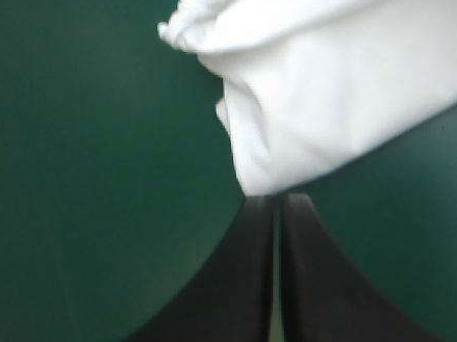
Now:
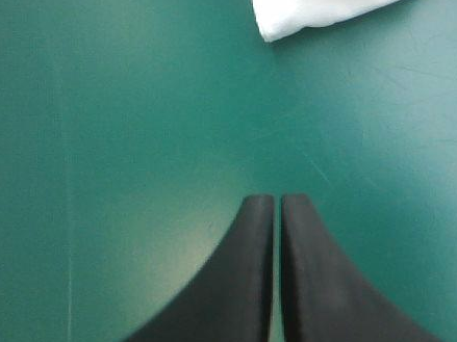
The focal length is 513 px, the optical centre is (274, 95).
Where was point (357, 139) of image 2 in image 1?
hidden
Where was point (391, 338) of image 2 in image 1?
on the gripper
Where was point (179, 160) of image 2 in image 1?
hidden
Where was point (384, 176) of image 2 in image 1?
hidden
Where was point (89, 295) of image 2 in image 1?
out of view
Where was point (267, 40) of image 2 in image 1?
hidden
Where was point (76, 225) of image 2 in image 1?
out of view
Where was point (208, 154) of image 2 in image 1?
hidden
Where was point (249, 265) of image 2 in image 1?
on the gripper
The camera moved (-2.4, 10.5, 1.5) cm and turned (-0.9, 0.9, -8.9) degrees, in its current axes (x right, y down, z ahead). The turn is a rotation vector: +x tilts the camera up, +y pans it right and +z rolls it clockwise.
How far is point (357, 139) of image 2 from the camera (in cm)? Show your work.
In image 1: hidden, so can't triangulate
Depth ≈ 32.0 cm
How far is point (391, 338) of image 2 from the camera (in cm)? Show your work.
In image 1: it moves with the camera, so can't triangulate
Depth ≈ 6.5 cm
